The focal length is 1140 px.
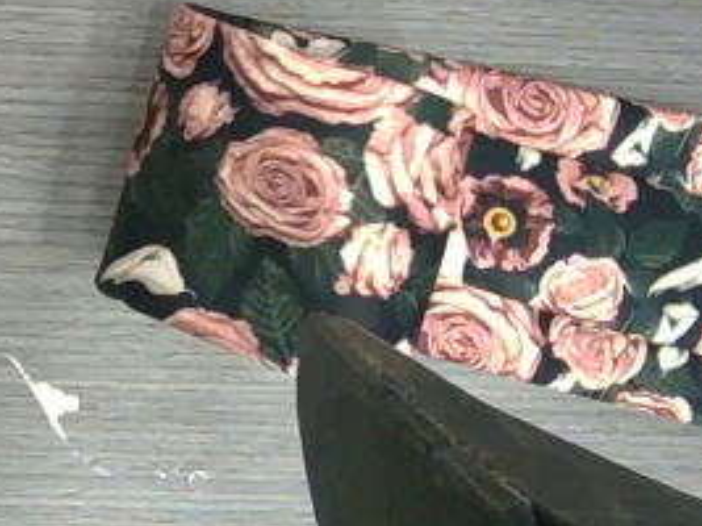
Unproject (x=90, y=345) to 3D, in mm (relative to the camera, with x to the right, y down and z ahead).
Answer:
(-60, 19, 259)

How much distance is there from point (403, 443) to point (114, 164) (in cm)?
15.6

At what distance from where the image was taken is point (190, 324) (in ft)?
0.72

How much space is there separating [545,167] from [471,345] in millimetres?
43

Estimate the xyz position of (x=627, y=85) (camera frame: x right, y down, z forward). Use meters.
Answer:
(0.059, -0.040, 0.278)

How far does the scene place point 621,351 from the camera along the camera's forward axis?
0.28 meters

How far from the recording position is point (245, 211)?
0.699 feet

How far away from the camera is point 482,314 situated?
275 mm

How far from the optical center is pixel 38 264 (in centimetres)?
25.2

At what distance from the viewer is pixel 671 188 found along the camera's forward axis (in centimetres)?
27.8

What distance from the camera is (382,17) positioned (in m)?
0.26

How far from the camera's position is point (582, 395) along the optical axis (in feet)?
0.96

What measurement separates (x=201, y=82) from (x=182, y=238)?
0.03 m

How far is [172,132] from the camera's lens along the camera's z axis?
217mm

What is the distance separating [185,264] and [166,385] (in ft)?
0.19

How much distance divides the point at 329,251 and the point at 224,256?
0.02 meters

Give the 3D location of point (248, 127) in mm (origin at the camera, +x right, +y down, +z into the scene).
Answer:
(-19, -25, 212)

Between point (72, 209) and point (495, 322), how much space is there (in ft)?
0.33
